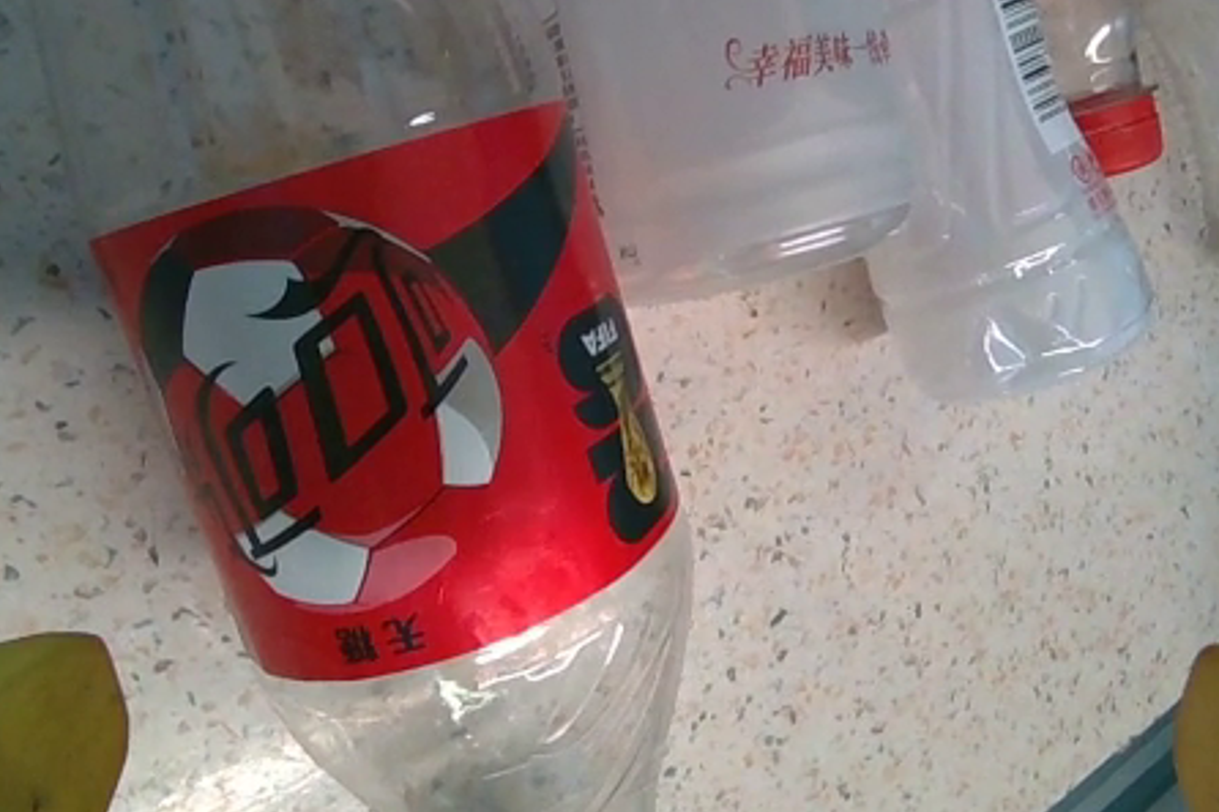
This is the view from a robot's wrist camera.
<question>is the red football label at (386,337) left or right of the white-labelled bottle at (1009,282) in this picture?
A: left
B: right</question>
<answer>A</answer>
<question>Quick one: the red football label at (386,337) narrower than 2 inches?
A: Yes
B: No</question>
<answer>B</answer>
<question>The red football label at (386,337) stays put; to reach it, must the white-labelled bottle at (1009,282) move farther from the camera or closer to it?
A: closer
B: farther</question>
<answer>A</answer>
